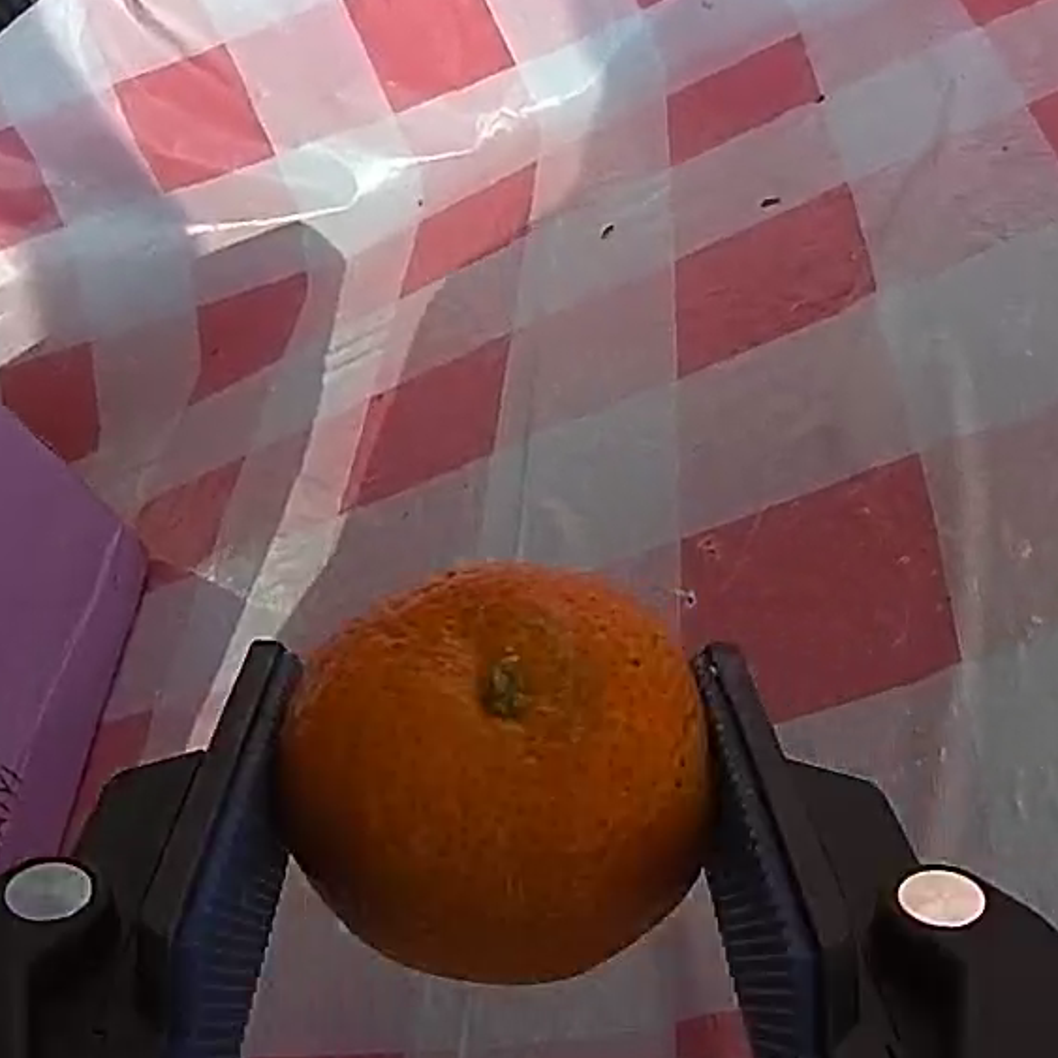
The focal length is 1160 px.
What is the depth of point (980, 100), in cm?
30.5
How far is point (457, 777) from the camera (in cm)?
9.3
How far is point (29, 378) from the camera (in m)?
0.521
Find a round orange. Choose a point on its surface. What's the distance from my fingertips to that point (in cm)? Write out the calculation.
Where the fingertips would meet: pixel (504, 711), depth ≈ 12.9 cm
Round orange: pixel (491, 750), depth ≈ 9.4 cm
Forward = object depth − fingertip depth = 9.4 − 12.9 = -3.5 cm
Right of the fingertips ≈ -0.1 cm
Down from the fingertips ≈ -0.7 cm
Total distance = √(forward² + right² + down²) = √((-3.5)² + (-0.1)² + (-0.7)²) = 3.6 cm
